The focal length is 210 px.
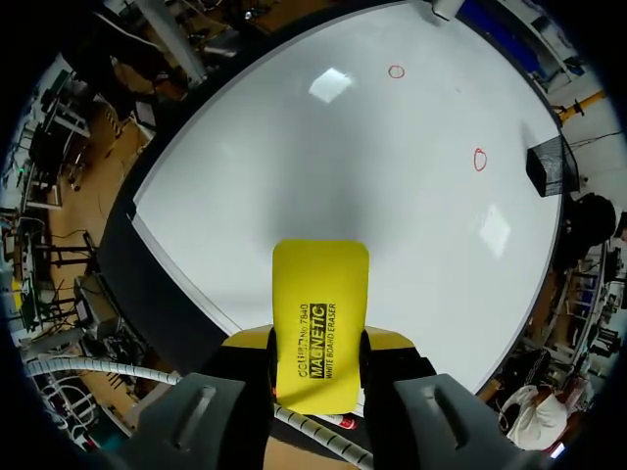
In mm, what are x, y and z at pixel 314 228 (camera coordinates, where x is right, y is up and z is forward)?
(-3, 10, 194)

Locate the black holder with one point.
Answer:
[547, 164]

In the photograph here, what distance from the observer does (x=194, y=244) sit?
0.192m

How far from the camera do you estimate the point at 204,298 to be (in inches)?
7.55

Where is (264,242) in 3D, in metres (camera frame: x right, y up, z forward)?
(-0.052, -0.002, 0.193)

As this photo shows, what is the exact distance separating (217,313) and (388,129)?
0.274 meters

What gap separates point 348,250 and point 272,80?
0.775 ft

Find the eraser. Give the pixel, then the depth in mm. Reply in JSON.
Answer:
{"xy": [319, 319], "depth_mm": 90}

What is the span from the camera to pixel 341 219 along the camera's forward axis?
19.4 centimetres

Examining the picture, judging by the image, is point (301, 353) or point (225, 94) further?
point (225, 94)

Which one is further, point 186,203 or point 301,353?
point 186,203

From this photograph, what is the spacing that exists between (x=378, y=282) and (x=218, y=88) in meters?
0.309

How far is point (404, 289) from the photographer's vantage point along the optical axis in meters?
0.194

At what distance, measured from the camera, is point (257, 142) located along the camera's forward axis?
0.194 meters

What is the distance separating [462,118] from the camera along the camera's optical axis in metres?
0.199

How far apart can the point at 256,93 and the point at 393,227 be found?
222 millimetres

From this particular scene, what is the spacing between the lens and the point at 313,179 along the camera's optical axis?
194 mm

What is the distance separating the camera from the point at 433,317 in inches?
7.66
